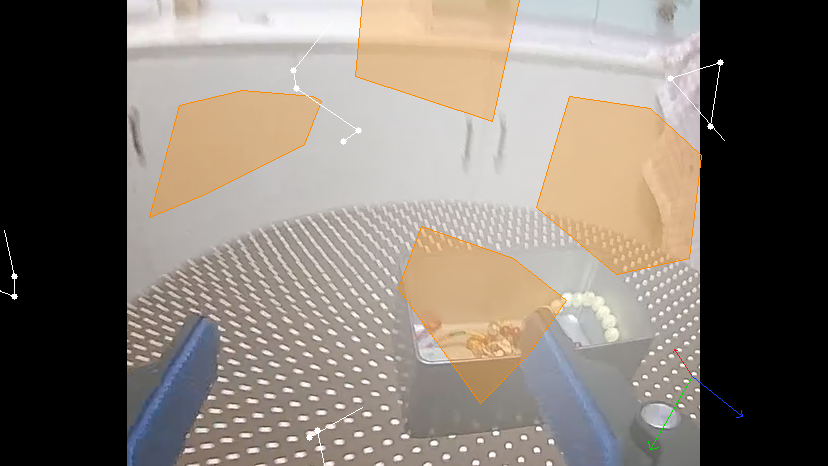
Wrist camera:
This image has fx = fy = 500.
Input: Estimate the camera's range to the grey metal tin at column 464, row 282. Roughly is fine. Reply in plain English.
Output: The depth of the grey metal tin at column 464, row 282 is 33 cm.
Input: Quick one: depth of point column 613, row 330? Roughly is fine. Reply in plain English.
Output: Measured from the camera, point column 613, row 330 is 30 cm away.
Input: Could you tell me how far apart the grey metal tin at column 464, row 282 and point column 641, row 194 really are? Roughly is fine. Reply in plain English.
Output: Measured point to point, the grey metal tin at column 464, row 282 and point column 641, row 194 are 91 cm apart.
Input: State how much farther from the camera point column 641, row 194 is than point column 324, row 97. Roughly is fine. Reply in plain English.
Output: Subtracting the depth of point column 324, row 97 from that of point column 641, row 194 gives 18 cm.
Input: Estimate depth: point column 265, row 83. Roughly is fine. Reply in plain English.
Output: Looking through the camera, point column 265, row 83 is about 88 cm away.
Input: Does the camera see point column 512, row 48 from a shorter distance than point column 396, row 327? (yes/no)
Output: No
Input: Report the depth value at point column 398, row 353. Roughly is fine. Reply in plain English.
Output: In this image, the depth of point column 398, row 353 is roughly 31 cm.
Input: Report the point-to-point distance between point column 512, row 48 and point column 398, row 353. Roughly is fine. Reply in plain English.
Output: A straight line from point column 512, row 48 to point column 398, row 353 would be 75 cm long.
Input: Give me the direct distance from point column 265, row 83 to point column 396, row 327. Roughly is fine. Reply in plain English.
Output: The distance of point column 265, row 83 from point column 396, row 327 is about 69 cm.
